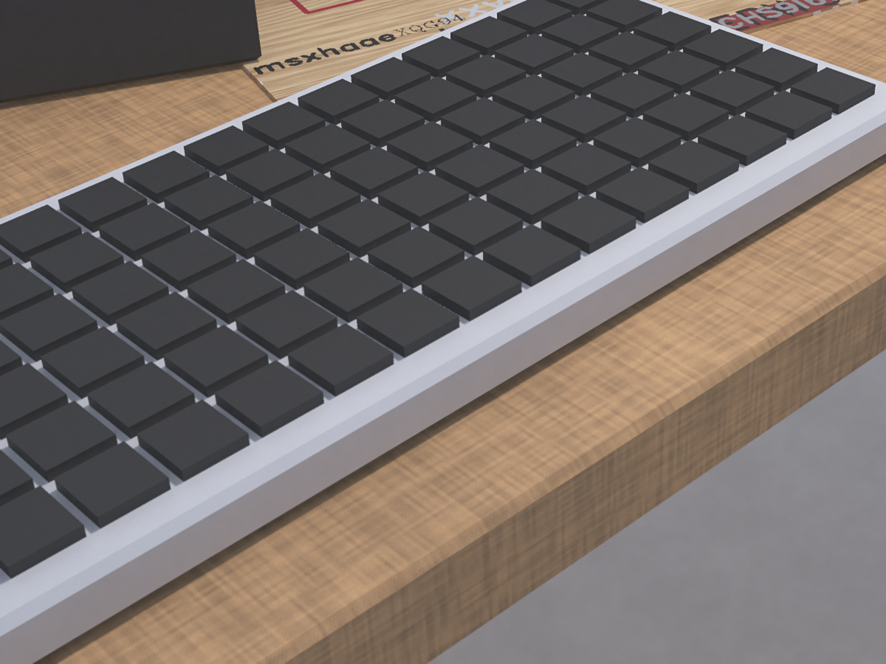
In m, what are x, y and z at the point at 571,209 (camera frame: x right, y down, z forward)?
(0.031, -0.029, 0.378)

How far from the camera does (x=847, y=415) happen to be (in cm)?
139.3

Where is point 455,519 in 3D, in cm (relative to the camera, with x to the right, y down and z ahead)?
(0.2, 3.8, 31.7)

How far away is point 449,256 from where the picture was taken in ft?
1.194

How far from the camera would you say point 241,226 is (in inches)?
14.95

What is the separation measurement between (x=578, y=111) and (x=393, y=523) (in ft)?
0.489

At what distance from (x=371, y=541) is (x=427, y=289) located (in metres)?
0.067

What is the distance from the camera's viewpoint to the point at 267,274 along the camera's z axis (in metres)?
0.367

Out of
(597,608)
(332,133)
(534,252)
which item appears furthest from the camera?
(597,608)

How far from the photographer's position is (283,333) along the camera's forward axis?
0.342m

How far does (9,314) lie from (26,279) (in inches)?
0.47

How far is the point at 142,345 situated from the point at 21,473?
1.85 inches

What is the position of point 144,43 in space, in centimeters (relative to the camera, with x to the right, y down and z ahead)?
(-9.1, -8.8, 48.1)

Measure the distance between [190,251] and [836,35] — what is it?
231 mm

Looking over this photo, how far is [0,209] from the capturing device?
430mm

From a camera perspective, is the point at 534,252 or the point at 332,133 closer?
the point at 534,252

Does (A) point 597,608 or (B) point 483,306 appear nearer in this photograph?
(B) point 483,306

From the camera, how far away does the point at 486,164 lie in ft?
1.308

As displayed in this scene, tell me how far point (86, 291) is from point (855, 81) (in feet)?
0.696

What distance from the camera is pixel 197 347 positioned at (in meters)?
0.339

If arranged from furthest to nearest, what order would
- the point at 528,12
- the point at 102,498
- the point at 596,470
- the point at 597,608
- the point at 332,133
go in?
the point at 597,608 → the point at 528,12 → the point at 332,133 → the point at 596,470 → the point at 102,498

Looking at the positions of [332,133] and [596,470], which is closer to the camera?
[596,470]

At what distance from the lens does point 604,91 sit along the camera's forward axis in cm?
42.9
